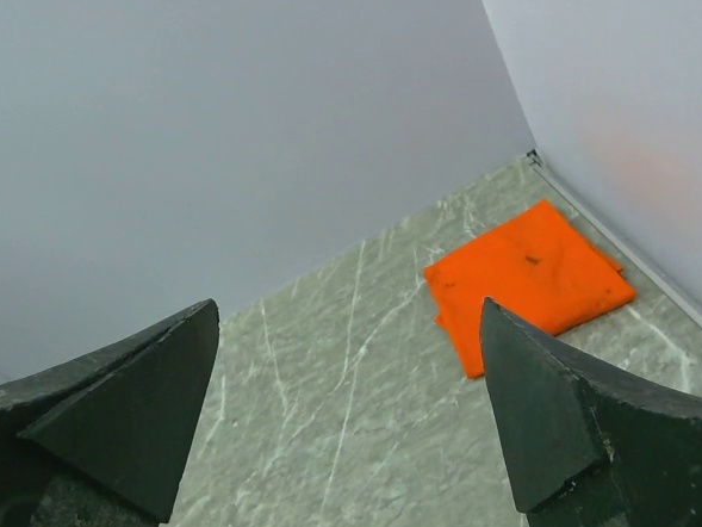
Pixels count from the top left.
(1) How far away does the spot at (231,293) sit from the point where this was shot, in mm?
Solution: 955 mm
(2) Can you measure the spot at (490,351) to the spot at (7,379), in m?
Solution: 1.208 m
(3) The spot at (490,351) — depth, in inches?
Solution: 5.3 in
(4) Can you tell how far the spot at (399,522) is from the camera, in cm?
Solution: 48.5 cm
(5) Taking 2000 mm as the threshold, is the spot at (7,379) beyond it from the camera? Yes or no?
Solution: no
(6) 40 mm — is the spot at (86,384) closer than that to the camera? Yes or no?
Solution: no
